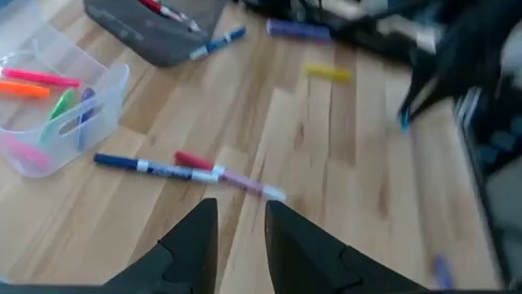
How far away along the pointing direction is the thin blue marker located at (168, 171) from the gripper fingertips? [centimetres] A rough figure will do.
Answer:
26 centimetres
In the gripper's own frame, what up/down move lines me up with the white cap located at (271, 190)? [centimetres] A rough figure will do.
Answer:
12 centimetres down
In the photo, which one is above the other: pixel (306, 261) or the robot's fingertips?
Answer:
the robot's fingertips
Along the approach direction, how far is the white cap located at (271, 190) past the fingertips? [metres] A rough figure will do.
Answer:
0.26 metres
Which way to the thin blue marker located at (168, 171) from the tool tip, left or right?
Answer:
left
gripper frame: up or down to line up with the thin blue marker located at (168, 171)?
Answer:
down
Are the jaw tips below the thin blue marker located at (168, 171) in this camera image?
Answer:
yes
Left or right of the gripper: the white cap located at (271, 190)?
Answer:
right
